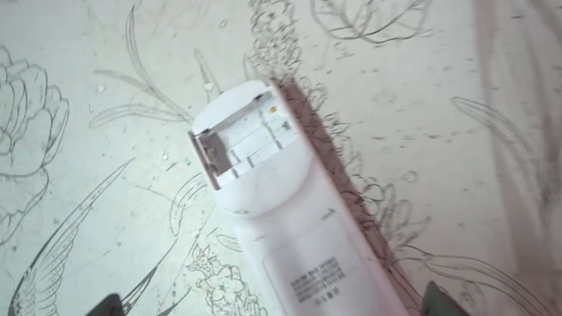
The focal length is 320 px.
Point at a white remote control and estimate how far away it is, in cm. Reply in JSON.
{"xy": [297, 229], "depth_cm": 15.4}
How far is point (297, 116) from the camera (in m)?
0.18
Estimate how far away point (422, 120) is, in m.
0.16
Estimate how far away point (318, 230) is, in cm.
15.2
